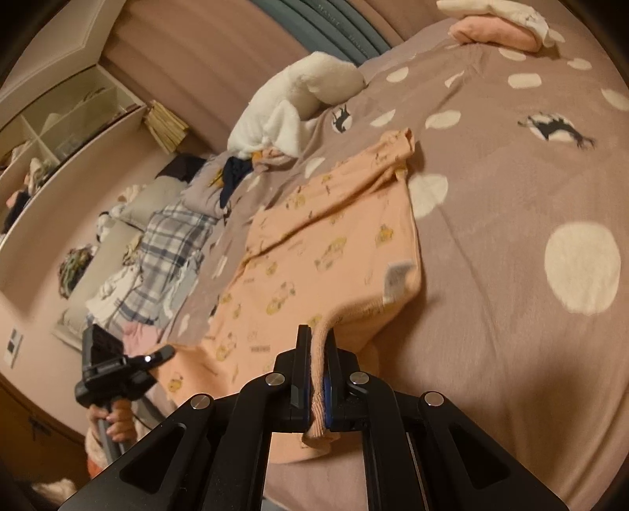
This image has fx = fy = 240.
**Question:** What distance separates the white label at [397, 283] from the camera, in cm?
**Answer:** 14.3 centimeters

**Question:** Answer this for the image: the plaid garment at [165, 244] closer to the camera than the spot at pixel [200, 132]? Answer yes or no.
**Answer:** yes

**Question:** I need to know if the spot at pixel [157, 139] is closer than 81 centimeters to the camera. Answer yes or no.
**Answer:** no

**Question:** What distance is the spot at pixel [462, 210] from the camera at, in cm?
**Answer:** 17.6 centimeters

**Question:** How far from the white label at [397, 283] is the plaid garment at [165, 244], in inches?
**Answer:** 38.4 inches

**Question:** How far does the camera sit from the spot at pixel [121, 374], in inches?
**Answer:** 8.7 inches

